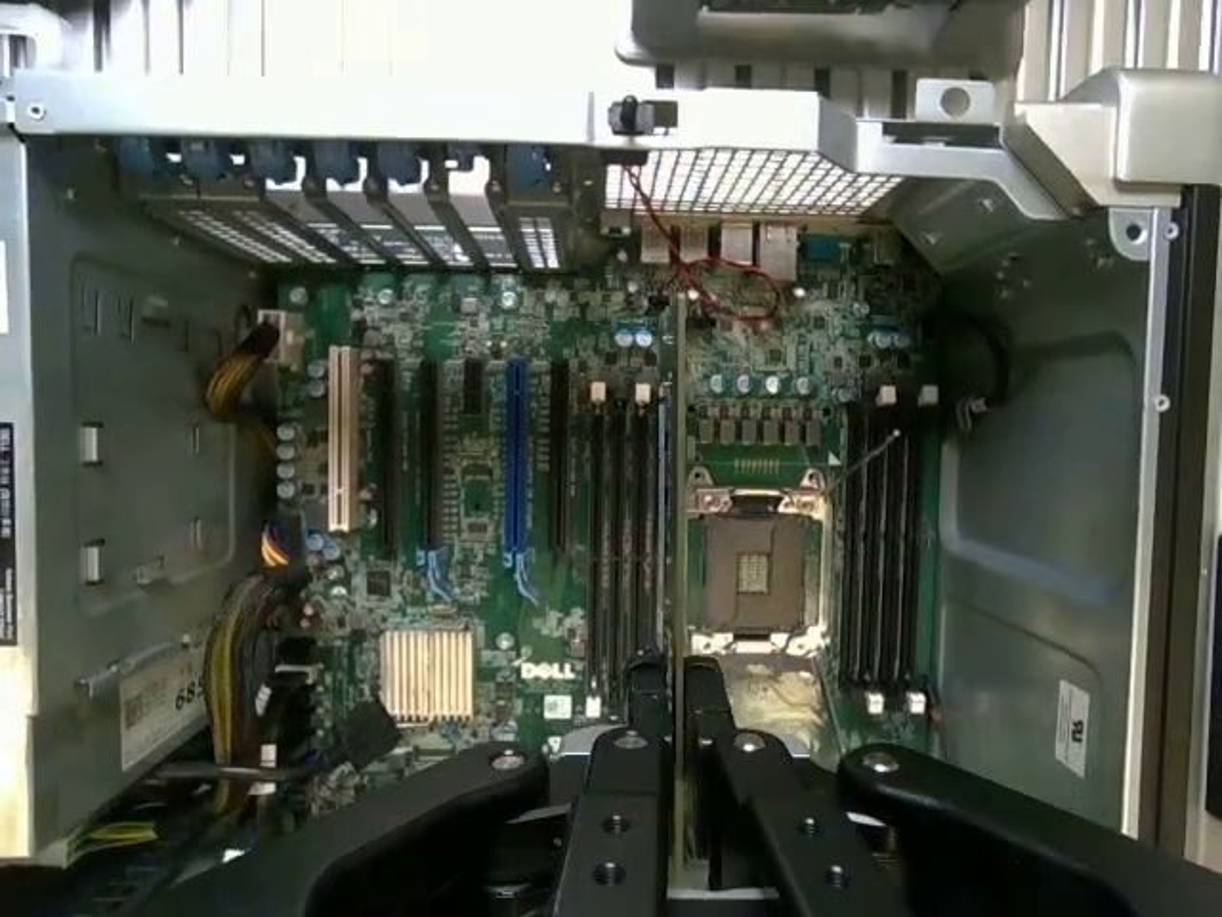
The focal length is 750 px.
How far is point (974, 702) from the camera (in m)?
0.33
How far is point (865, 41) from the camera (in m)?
0.37
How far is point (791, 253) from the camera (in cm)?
33.2
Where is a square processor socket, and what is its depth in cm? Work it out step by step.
Pixel: (753, 554)
Endpoints: (756, 518), (756, 631)
Apparent size = 631 - 518 = 113 px
Physical size: about 5.5 cm
Distance from the camera = focal length * physical size / apparent size = 750 * 5.5 / 113 = 36.5 cm
